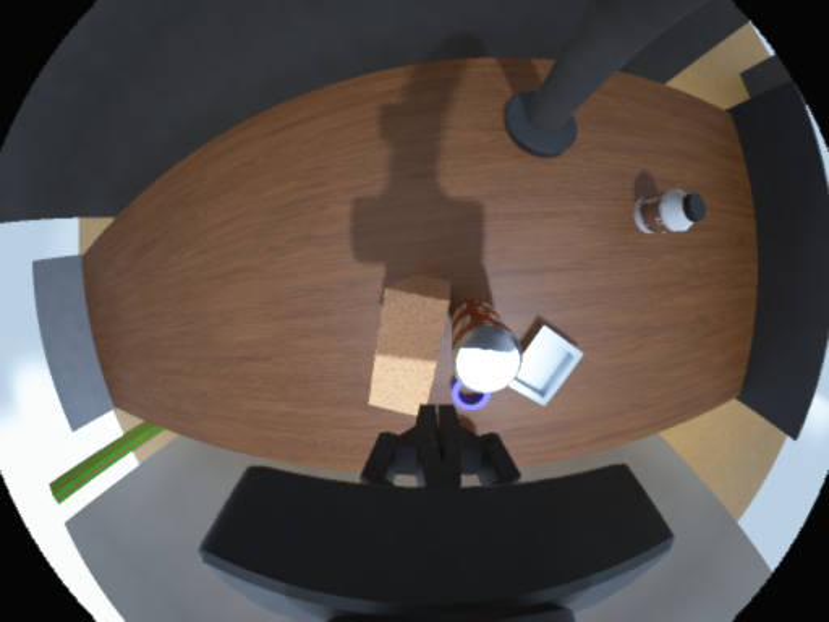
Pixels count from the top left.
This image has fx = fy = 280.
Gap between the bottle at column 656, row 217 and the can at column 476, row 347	230mm
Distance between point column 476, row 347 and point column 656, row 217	274mm
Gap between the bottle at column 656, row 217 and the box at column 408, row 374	263mm
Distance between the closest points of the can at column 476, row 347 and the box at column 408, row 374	10mm
